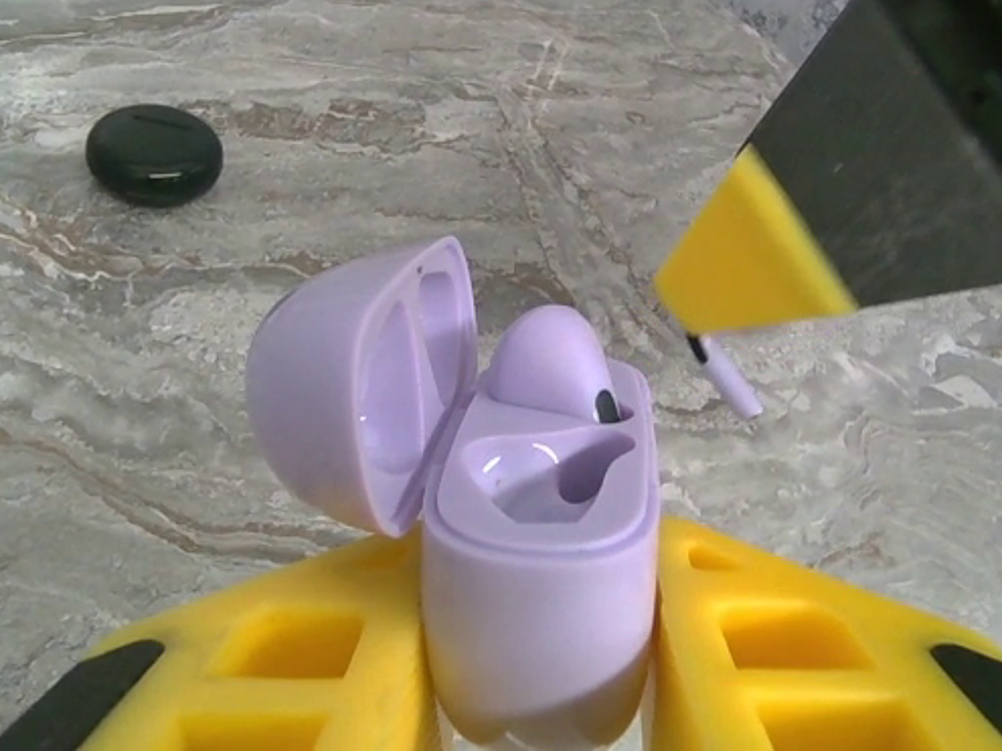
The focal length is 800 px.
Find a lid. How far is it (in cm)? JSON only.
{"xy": [363, 361], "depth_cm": 6.2}
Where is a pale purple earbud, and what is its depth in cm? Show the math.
Pixel: (551, 365)
Edge pixels: (499, 347), (608, 370)
Span in the image = sqrt((608 - 499)**2 + (370 - 347)**2) = 111 px
True span ~ 1.2 cm
Depth = focal length * true span / span in the image = 800 * 1.2 / 111 = 8.6 cm
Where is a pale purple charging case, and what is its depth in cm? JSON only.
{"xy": [381, 428], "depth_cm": 7.1}
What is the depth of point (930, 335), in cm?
41.9
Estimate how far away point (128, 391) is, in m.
0.25
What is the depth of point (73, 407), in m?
0.24
